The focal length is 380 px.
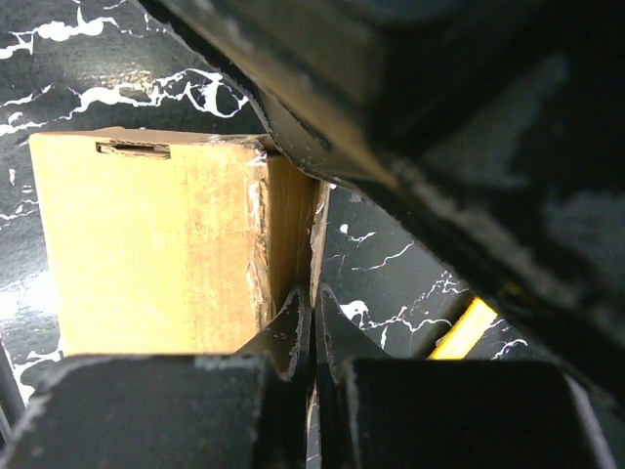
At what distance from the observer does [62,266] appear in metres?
0.13

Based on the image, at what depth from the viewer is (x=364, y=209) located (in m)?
0.26

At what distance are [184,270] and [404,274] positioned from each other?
0.605 ft

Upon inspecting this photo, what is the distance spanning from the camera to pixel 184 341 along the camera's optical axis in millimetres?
130

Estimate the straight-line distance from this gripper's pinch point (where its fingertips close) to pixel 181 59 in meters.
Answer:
0.15

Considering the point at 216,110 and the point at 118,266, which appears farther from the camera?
the point at 216,110

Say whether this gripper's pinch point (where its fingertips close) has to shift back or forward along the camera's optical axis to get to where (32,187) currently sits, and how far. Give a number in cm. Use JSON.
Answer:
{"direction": "forward", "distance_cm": 4.0}

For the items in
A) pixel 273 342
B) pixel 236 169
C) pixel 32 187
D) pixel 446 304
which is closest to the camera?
pixel 273 342

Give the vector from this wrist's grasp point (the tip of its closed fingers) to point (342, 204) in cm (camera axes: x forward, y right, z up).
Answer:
(10.0, 1.9, 4.1)

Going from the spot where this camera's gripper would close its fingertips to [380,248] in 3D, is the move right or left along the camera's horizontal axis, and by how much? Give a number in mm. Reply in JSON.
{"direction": "right", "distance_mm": 46}

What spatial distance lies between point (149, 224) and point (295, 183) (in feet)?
0.16

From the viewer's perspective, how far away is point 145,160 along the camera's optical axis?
0.366ft

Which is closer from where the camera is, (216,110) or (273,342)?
(273,342)

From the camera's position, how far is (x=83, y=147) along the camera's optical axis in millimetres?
116

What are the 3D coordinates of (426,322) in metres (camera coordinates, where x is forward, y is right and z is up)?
(0.283, 0.081, -0.062)

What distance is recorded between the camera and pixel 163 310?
0.416ft

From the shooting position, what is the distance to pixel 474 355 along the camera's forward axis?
0.997 feet

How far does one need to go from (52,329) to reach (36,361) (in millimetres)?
18

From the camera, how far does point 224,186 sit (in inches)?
4.28

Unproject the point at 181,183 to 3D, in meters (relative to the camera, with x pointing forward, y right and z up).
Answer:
(0.111, -0.039, 0.016)

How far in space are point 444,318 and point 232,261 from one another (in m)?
0.22

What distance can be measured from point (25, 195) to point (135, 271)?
0.367ft

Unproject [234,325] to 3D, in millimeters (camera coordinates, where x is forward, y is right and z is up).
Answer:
(123, -26, -28)

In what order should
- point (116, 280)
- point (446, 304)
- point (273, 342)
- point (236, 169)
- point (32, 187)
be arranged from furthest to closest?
point (446, 304) → point (32, 187) → point (116, 280) → point (236, 169) → point (273, 342)

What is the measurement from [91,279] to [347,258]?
0.16m

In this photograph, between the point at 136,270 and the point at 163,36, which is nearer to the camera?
the point at 136,270

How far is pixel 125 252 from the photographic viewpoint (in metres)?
0.12
